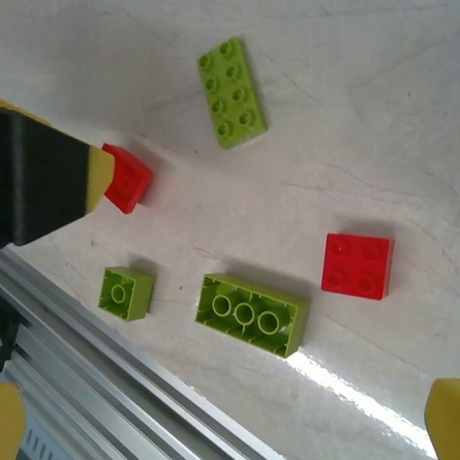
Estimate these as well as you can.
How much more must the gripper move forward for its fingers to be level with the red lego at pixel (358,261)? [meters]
About 0.118 meters along the axis.

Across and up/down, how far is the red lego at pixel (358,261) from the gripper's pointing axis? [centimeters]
It's 7.1 centimeters to the right and 2.5 centimeters down.

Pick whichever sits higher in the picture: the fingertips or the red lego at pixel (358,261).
In the picture, the red lego at pixel (358,261) appears higher than the fingertips.

